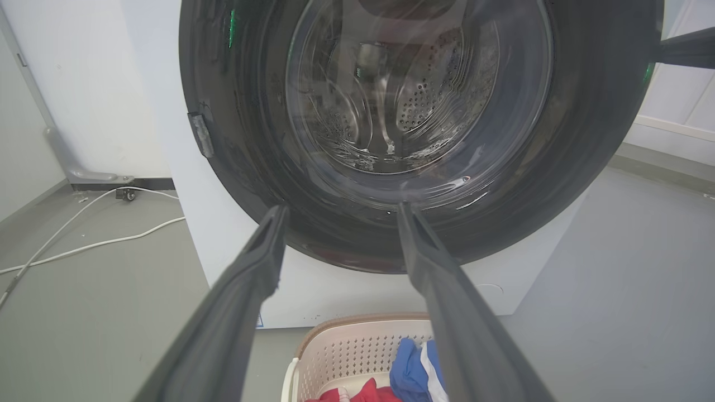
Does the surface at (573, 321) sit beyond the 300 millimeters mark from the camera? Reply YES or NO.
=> YES.
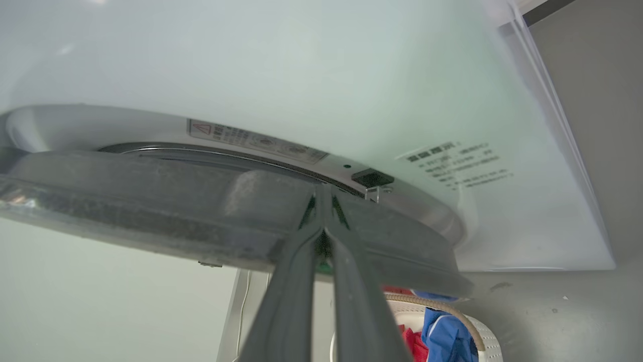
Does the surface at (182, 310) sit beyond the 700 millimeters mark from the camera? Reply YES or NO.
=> YES.
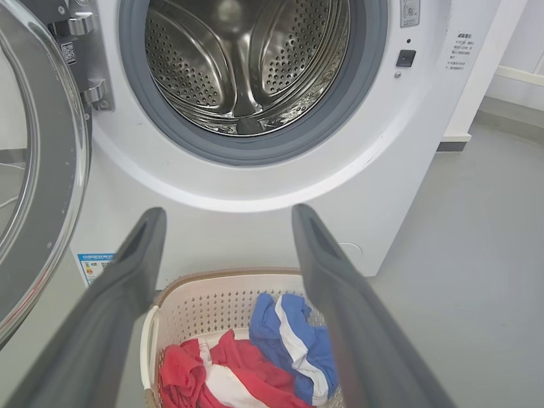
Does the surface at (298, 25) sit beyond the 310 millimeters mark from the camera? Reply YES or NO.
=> YES.
